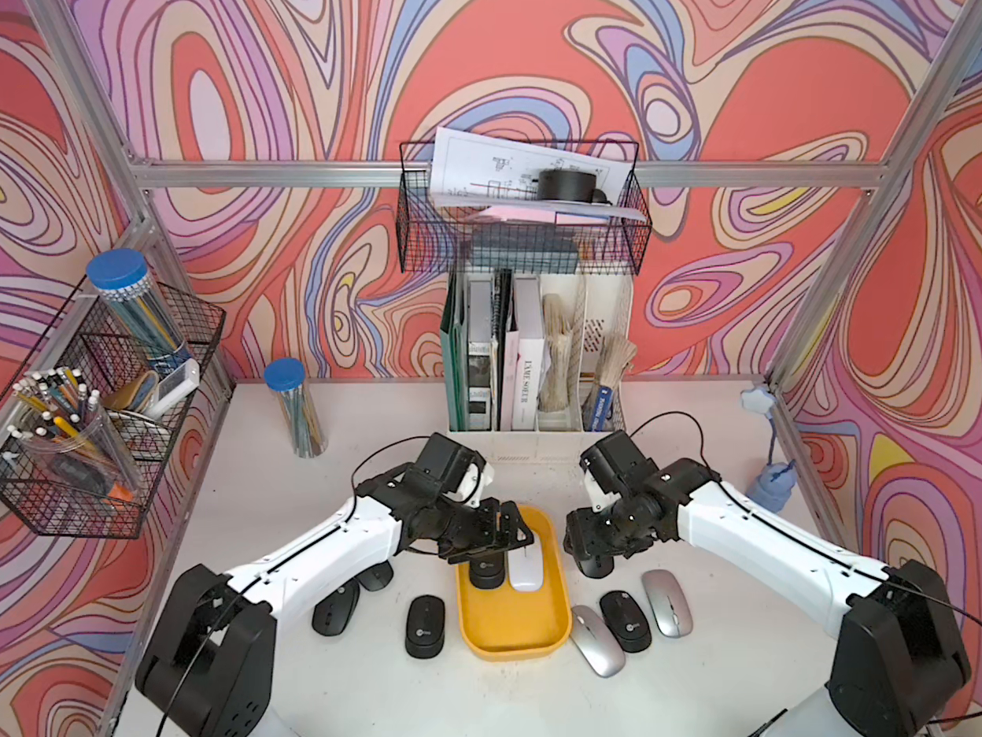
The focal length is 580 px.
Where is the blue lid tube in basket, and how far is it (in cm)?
(122, 279), 70.6 cm
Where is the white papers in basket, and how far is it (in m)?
(465, 166), 0.869 m
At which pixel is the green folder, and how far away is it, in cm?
(455, 335), 88.3 cm
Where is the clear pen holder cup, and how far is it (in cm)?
(61, 417), 58.1 cm
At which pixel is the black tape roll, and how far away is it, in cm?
(554, 186), 84.0 cm
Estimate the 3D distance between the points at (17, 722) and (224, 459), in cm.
53.5
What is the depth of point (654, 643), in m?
0.879
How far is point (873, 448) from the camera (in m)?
0.971
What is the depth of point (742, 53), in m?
0.809
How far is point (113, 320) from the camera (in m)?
0.753
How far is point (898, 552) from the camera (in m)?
0.915
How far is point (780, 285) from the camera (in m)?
1.102
